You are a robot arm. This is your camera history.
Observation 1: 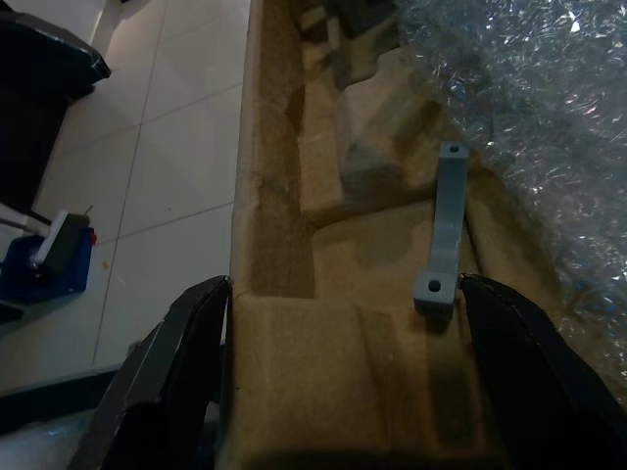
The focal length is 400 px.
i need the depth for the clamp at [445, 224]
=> About 11.9 centimeters.
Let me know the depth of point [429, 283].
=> About 10.4 centimeters.
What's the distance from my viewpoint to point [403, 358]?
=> About 10.9 centimeters.
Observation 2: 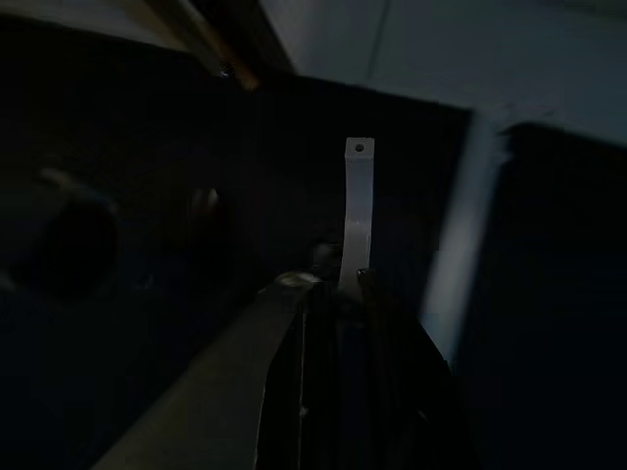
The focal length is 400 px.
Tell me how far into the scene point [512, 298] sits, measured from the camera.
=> About 56.4 centimeters.
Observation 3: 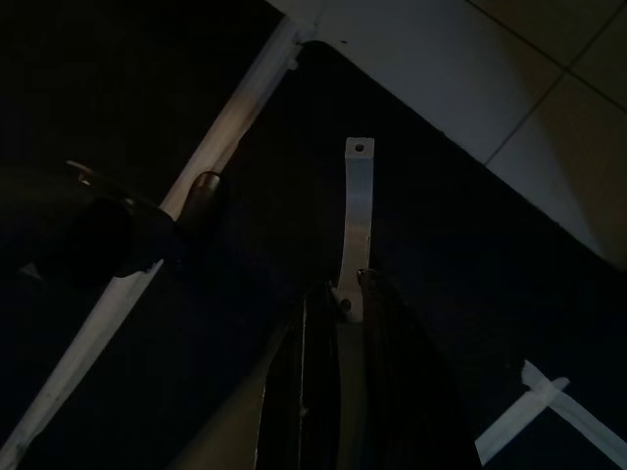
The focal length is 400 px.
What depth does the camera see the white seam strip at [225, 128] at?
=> About 64.1 centimeters.
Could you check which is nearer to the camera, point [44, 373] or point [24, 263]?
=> Point [24, 263].
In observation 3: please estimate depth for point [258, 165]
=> About 63.0 centimeters.
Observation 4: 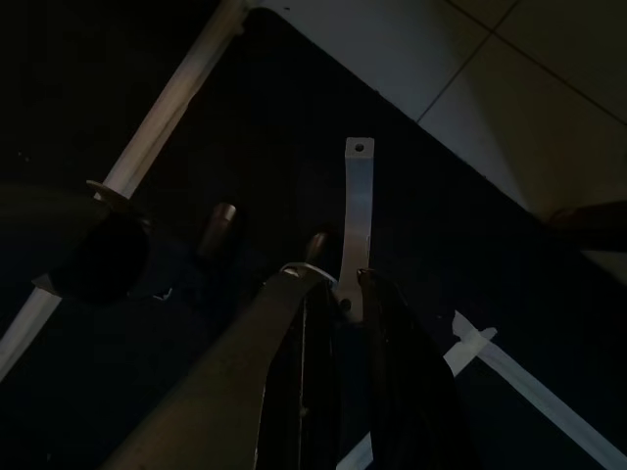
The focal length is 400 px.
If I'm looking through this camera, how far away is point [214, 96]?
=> About 66.0 centimeters.
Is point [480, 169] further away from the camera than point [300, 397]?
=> Yep.
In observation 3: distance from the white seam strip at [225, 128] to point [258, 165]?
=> About 8.3 centimeters.
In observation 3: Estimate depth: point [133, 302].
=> About 66.4 centimeters.
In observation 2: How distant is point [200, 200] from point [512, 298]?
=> About 48.9 centimeters.
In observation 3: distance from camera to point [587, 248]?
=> About 57.2 centimeters.
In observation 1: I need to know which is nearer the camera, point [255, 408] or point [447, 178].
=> Point [255, 408].
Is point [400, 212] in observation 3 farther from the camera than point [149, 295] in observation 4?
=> Yep.
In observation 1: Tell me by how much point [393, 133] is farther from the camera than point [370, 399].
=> About 4.4 centimeters.
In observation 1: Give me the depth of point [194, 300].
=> About 10.6 centimeters.
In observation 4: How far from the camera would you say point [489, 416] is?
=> About 61.1 centimeters.
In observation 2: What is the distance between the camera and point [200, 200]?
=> About 62.5 centimeters.
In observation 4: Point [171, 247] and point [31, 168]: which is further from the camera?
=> Point [31, 168].
